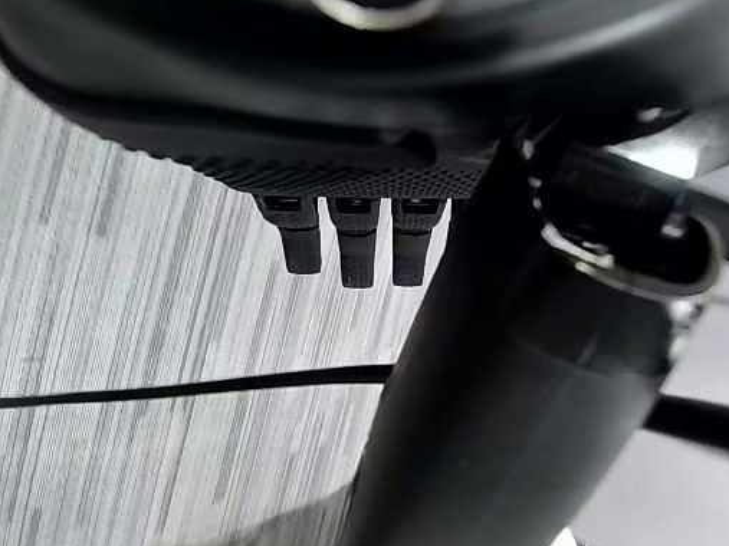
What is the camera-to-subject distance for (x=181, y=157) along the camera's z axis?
0.08 meters

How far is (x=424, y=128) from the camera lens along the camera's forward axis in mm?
64

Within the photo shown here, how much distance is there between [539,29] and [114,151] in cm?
68.6

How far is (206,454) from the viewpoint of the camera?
88.5 cm

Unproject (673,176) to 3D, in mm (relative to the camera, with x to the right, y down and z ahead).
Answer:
(39, -12, 53)

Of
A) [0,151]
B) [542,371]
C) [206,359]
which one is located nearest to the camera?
[542,371]

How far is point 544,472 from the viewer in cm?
6.0

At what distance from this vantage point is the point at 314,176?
0.09m

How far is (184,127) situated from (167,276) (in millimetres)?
725

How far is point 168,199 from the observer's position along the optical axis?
69.7 centimetres

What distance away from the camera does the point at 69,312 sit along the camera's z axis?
65.1cm

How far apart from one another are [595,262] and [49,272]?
71.7 cm

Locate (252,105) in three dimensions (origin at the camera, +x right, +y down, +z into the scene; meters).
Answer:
(-0.015, -0.023, 0.061)

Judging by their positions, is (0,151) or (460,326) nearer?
(460,326)

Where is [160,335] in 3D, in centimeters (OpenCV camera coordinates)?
(-34.3, 10.6, 75.5)

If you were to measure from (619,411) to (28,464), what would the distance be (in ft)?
2.83

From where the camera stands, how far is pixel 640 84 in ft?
0.17

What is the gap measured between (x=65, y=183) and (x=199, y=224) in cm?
19.5

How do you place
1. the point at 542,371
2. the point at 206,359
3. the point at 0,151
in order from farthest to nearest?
1. the point at 206,359
2. the point at 0,151
3. the point at 542,371

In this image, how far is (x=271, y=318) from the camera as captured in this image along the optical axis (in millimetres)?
906

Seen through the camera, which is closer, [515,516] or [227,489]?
[515,516]

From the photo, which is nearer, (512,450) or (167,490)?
(512,450)

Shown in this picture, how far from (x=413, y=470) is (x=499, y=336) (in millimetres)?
29
